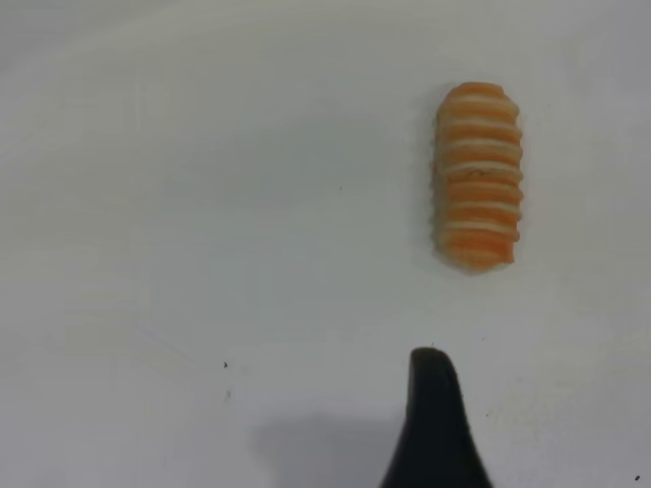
[INFO] the bread measured width: 65 millimetres
[INFO] max dimension of the bread: 150 millimetres
[INFO] the bread z-depth: 459 millimetres
